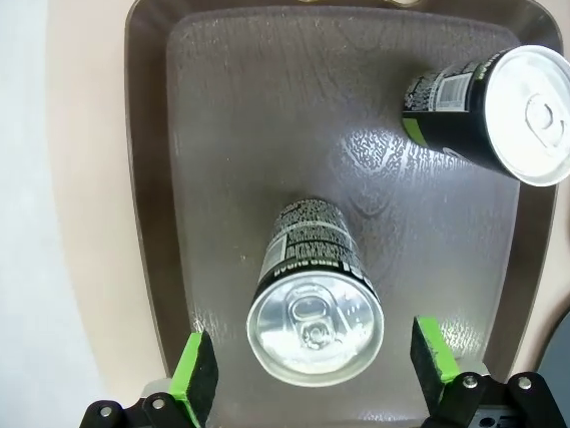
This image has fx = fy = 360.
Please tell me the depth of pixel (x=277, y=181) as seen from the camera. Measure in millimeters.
roughly 237 mm
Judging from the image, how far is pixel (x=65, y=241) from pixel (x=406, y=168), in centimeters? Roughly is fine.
roughly 27 cm
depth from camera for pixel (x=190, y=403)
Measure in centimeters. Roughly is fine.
roughly 9 cm
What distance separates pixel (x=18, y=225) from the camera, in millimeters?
roughly 264 mm
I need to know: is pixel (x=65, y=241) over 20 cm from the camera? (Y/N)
Y
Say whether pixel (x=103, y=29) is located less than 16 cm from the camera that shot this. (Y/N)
N
